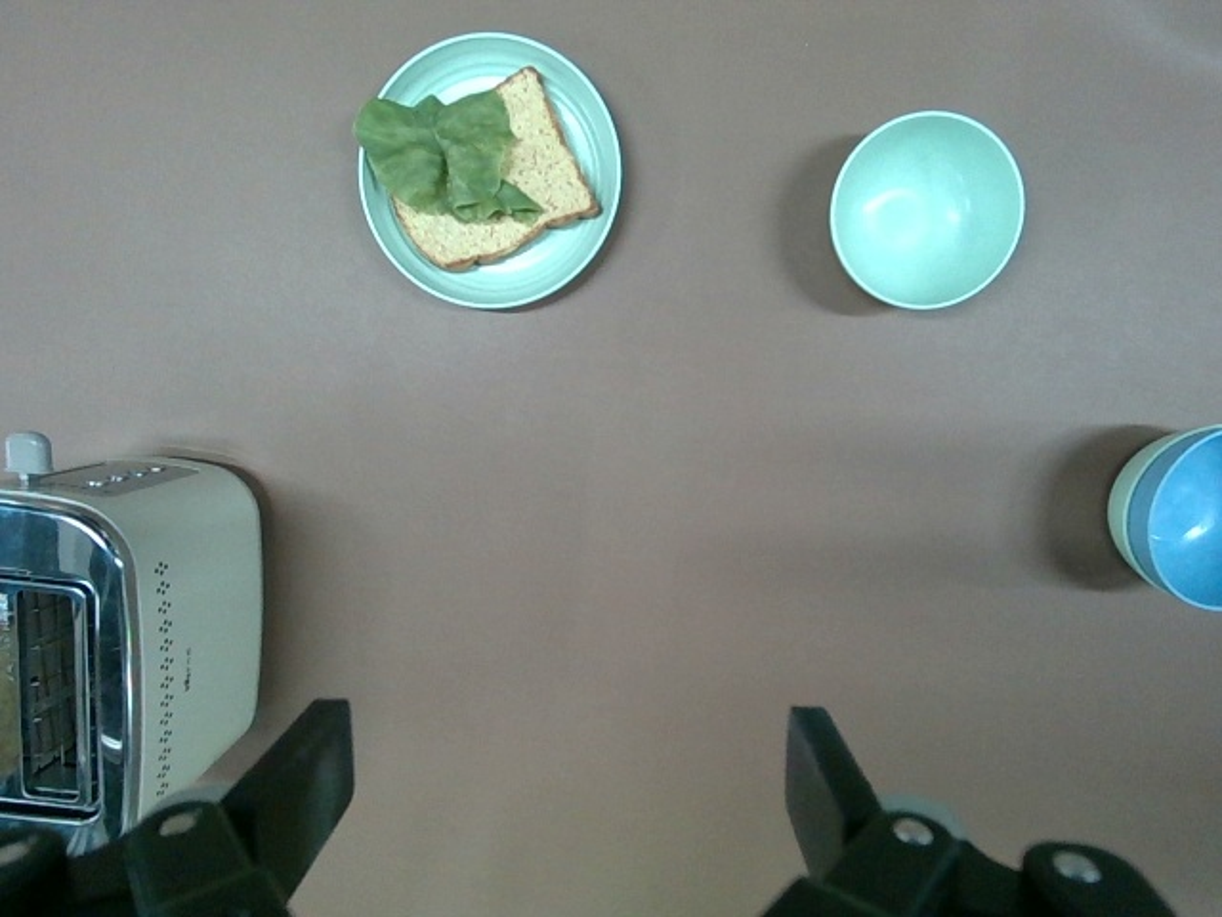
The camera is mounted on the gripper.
Which side of centre would the blue bowl at (x=1165, y=511) appear on in a copy of this photo wrongly mirrored left-to-right twice, left or right? -> Right.
In which direction, left or right, would the green bowl at (x=927, y=195) travel across the frame if it were brought toward the middle? -> Left.
Which side of the green bowl at (x=927, y=195) would you tap to send it away from the middle of the picture, right or left? -> Left.
To centre the blue bowl at (x=1165, y=511) in the next shot, should the wrist yaw right or left? -> Right.
